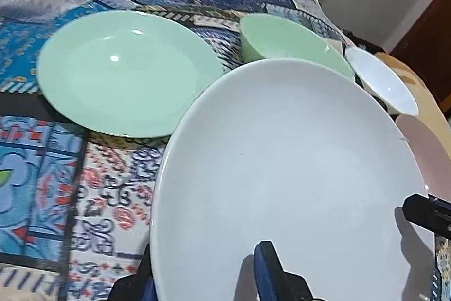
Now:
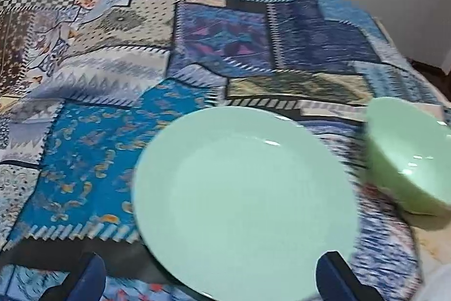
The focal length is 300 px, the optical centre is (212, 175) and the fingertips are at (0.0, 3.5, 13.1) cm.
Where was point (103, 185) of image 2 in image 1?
[20, 59]
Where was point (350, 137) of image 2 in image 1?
[232, 43]
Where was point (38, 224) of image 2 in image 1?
out of view
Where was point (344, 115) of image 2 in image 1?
[231, 28]
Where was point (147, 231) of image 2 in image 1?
[44, 80]
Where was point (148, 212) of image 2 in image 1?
[48, 70]
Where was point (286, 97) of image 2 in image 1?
[183, 13]
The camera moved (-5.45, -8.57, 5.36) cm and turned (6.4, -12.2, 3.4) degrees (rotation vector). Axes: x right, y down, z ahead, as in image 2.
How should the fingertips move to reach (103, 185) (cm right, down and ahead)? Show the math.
Same point in image 1: (20, 59)
Lens distortion: too large to triangulate
Depth ≈ 23.5 cm
Right of the camera ≈ -9.0 cm
Down from the camera ≈ 0.8 cm
From the fingertips = (right, down, depth) - fingertips = (-9.0, 0.8, 23.5) - (0.0, 3.5, 13.1) = (-9.0, -2.7, 10.4) cm
Between the fingers? no
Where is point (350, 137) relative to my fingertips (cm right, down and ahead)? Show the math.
Same point in image 1: (232, 43)
Lens distortion: too large to triangulate
Depth ≈ 28.9 cm
Right of the camera ≈ 14.4 cm
Down from the camera ≈ -4.0 cm
From the fingertips = (right, down, depth) - fingertips = (14.4, -4.0, 28.9) - (0.0, 3.5, 13.1) = (14.4, -7.5, 15.8) cm
Between the fingers? no
